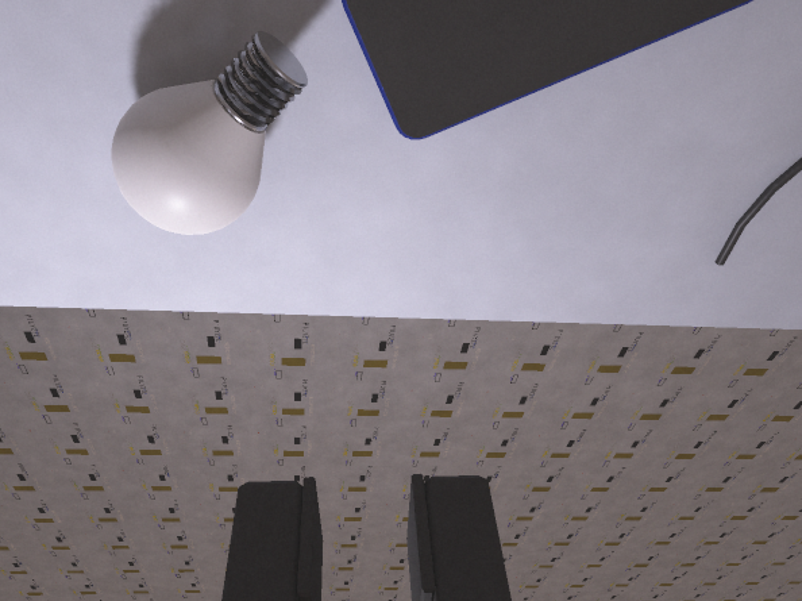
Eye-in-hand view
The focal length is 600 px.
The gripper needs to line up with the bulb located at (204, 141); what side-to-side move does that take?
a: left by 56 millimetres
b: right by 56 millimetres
a

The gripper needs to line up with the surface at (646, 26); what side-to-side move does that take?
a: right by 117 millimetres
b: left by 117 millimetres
a

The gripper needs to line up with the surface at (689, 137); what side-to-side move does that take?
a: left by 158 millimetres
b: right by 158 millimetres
b

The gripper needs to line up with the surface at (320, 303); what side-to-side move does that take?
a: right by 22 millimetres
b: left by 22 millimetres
b

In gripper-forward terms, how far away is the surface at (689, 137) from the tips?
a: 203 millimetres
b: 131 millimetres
a

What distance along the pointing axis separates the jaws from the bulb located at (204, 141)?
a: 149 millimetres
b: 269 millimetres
a

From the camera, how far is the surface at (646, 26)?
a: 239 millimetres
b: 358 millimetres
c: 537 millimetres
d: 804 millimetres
a

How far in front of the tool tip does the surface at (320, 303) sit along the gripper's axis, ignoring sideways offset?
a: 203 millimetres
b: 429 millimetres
a

